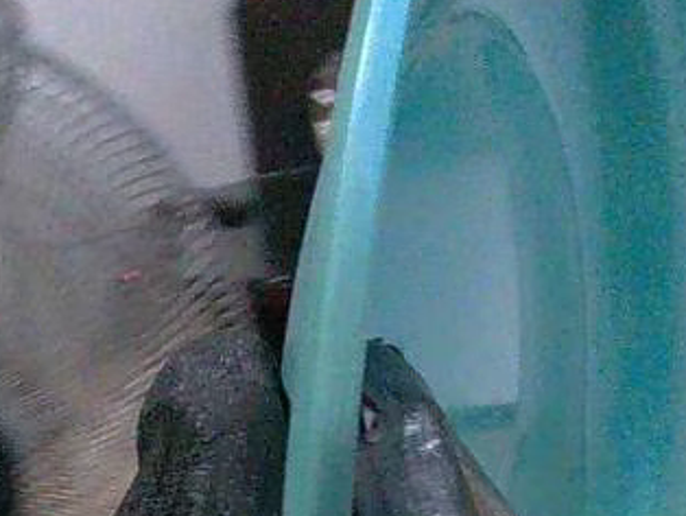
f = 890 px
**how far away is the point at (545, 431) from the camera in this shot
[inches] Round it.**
7

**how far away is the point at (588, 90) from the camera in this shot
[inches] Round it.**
7

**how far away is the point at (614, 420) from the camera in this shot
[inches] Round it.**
8

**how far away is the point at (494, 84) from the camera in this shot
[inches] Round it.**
6

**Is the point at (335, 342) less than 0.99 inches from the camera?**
No.

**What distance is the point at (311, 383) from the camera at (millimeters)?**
62

